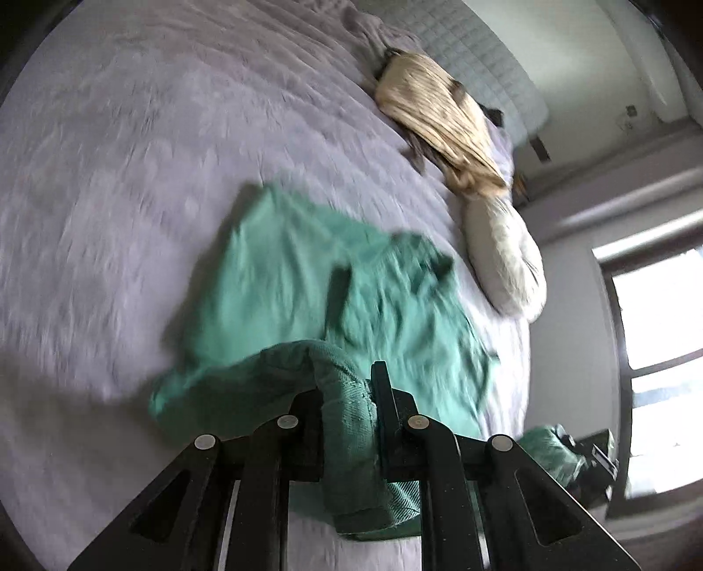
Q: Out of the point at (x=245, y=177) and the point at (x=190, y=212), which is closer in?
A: point at (x=190, y=212)
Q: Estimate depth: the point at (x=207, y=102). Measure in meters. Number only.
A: 0.263
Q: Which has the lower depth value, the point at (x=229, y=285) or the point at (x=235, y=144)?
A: point at (x=229, y=285)
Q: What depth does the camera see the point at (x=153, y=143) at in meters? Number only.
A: 0.214
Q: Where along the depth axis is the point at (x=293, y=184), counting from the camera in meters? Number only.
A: 0.334
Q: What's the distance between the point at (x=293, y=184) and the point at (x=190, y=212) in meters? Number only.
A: 0.146
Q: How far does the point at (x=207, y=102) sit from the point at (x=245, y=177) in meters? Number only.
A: 0.151
